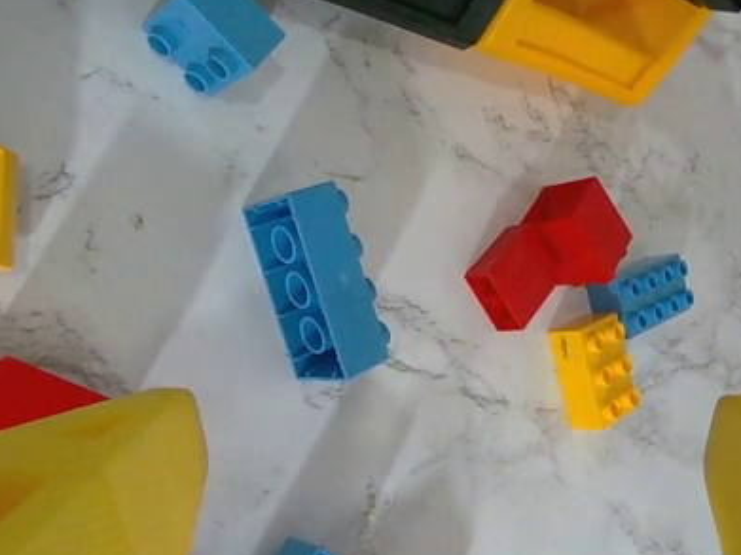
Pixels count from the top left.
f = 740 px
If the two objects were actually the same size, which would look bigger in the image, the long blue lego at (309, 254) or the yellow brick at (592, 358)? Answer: the long blue lego
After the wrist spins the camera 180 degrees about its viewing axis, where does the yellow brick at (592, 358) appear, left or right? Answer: left
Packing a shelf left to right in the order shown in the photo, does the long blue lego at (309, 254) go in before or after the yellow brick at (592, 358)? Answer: before
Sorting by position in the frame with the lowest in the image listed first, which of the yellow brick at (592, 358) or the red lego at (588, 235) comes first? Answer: the yellow brick
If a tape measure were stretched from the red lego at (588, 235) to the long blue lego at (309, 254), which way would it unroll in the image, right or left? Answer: left
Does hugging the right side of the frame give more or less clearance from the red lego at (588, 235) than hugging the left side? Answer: less
